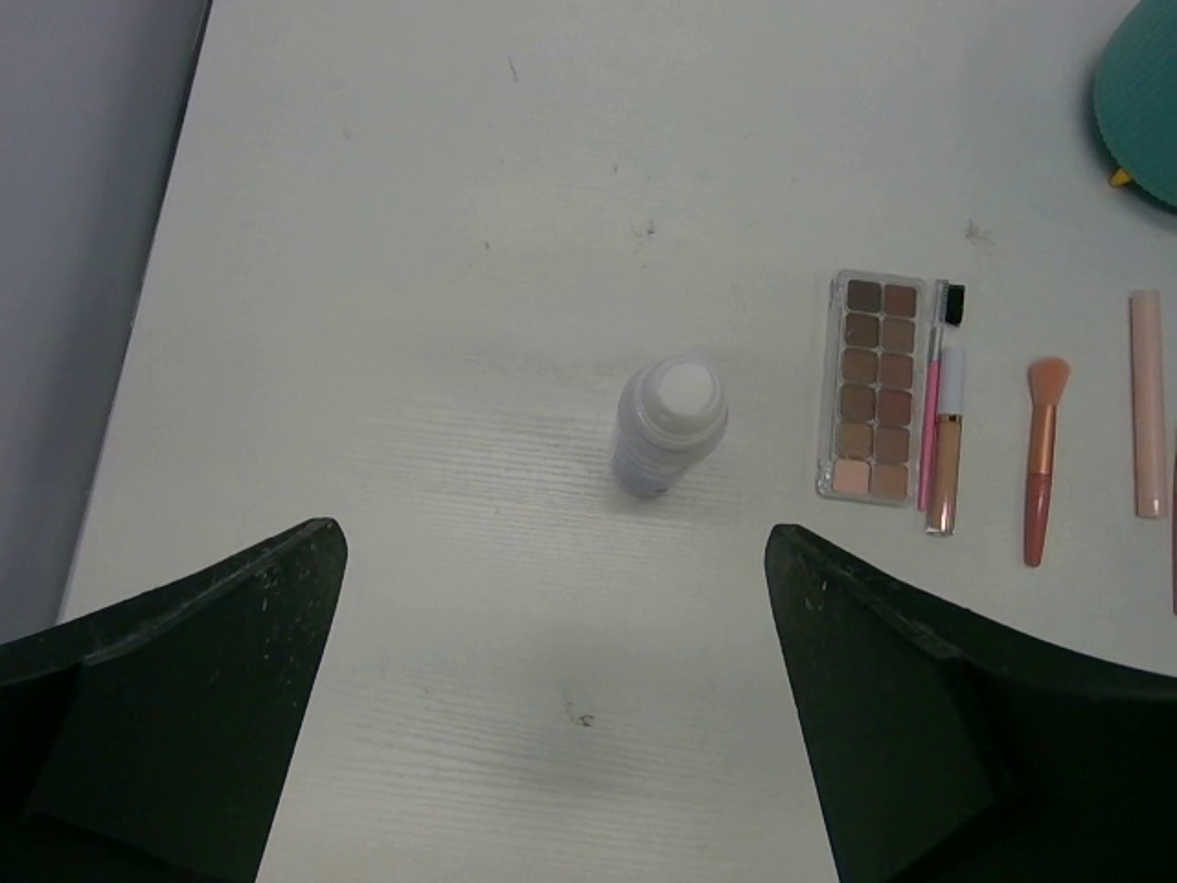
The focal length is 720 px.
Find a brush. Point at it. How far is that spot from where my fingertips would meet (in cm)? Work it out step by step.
Where the fingertips would meet: at (554, 535), depth ≈ 14.9 cm
Brush: at (1049, 372), depth ≈ 40.0 cm
Ahead = object depth - fingertip depth = 40.0 - 14.9 = 25.1 cm
Right of the fingertips ≈ 26.9 cm
Down from the fingertips ≈ -6.3 cm
Total distance = sqrt(ahead^2 + right^2 + down^2) = sqrt(25.1^2 + 26.9^2 + (-6.3)^2) = 37.3 cm
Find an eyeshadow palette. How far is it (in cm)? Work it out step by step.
Pixel: (879, 313)
Opposite edges: (862, 500), (885, 275)
Apparent size = sqrt((885 - 862)^2 + (500 - 275)^2) = 226 px
Real size ≈ 13.1 cm
Distance from the camera = focal length * real size / apparent size = 720 * 13.1 / 226 = 41.7 cm
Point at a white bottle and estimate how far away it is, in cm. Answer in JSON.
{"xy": [672, 409], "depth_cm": 24.3}
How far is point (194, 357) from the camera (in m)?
0.404
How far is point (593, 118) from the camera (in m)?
0.431
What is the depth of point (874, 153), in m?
0.428
